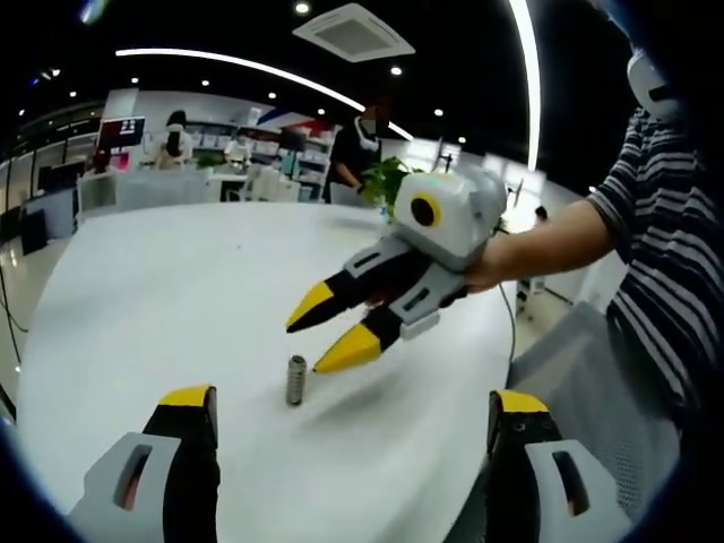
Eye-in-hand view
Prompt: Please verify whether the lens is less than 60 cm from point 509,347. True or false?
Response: true

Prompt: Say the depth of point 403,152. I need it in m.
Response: 4.870 m

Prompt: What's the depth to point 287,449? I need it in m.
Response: 0.153 m

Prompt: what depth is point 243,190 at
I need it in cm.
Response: 251.8 cm

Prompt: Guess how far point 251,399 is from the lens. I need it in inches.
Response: 7.4 in

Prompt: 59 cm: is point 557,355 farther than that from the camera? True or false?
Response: false

